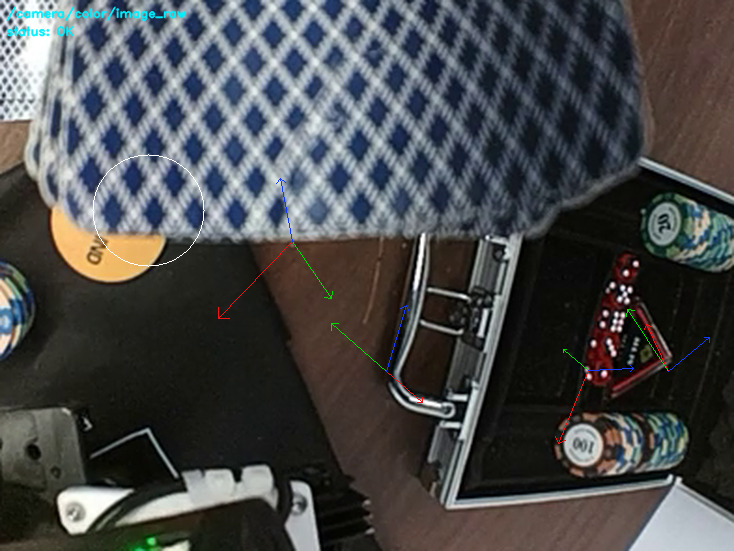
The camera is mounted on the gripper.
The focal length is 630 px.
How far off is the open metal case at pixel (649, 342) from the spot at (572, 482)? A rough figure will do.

Around 4 inches.

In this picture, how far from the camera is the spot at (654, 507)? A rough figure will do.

Around 18 inches.

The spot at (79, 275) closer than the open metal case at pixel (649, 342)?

Yes.

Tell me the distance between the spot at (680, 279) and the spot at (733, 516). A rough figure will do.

Around 7 inches.

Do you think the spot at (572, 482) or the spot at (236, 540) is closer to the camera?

The spot at (236, 540).

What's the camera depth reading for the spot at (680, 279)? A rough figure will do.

Around 16 inches.

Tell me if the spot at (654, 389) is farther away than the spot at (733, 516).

Yes.

